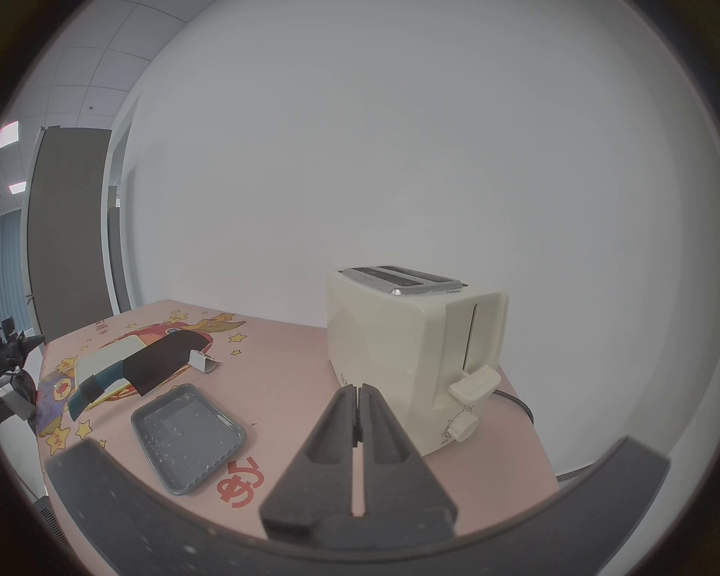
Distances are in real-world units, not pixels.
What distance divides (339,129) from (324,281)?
334mm

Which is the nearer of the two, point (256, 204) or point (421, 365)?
point (421, 365)

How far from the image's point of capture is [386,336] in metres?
0.134

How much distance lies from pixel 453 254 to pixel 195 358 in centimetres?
49.9

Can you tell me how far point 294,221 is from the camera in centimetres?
41.1

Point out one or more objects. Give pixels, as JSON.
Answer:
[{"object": "black cord", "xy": [514, 400]}]

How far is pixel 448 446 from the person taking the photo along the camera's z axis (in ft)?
0.515

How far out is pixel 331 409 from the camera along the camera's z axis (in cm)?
7.0

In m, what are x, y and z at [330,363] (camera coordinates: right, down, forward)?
(-0.050, 0.128, 0.317)

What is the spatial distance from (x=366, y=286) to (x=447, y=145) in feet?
1.106

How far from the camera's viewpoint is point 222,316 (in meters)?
0.502

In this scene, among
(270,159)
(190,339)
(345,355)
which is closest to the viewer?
(345,355)

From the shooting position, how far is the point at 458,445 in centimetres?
15.7

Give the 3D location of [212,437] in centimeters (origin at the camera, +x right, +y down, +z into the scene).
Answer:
(-16.2, 16.4, 14.8)

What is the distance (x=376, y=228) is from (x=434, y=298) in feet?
0.887

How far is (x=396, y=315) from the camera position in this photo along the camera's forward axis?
12.7cm

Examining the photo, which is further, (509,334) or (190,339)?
(509,334)

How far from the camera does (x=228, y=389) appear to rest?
0.234 metres
